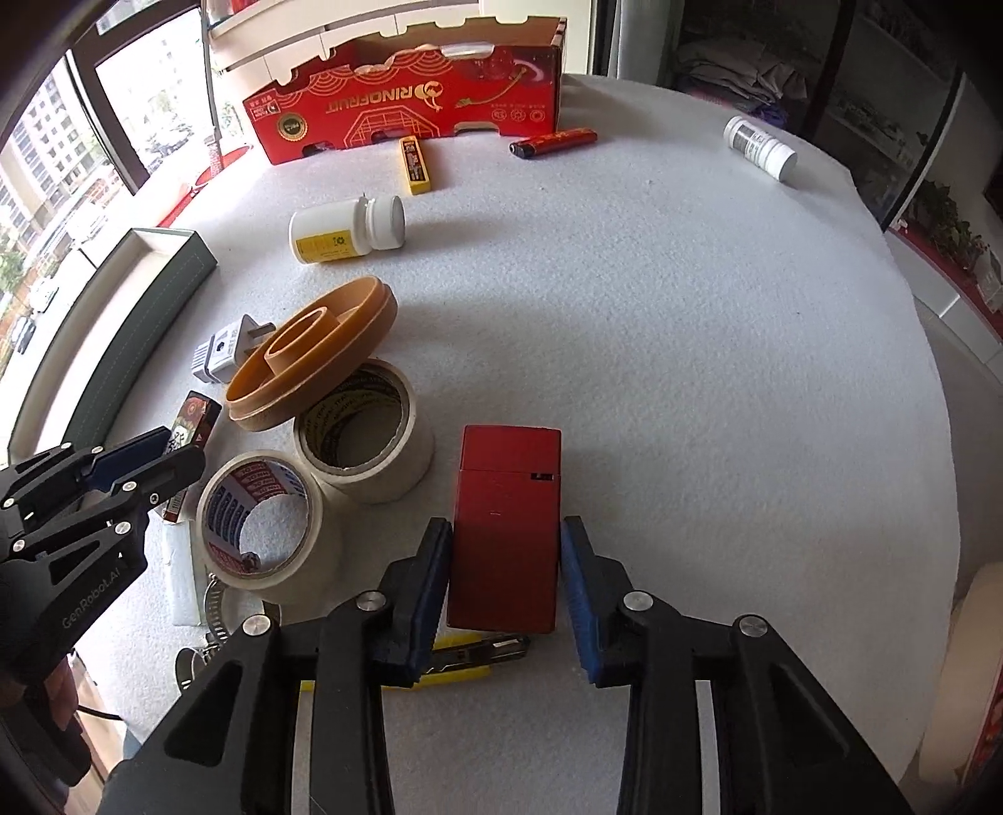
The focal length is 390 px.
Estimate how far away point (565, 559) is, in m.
0.105
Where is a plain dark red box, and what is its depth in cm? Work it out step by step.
Pixel: (506, 533)
Edges: (453, 525), (559, 532)
Apparent size = sqrt((559 - 453)^2 + (532 - 525)^2) = 106 px
Physical size: about 3.2 cm
Depth = focal length * physical size / apparent size = 390 * 3.2 / 106 = 11.8 cm
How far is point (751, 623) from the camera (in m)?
0.063
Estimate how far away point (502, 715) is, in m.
0.113
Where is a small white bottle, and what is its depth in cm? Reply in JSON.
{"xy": [336, 230], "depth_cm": 17.3}
